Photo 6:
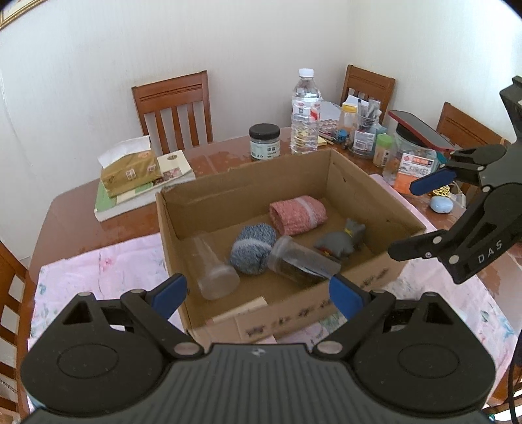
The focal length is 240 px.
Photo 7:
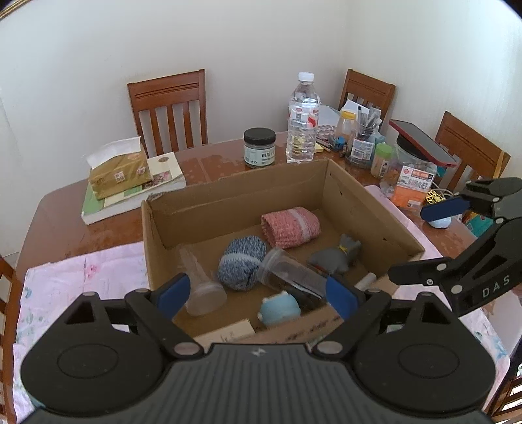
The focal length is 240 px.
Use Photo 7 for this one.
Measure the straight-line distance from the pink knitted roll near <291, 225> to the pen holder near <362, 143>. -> 319 mm
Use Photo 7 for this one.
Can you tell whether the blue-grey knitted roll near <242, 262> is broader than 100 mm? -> no
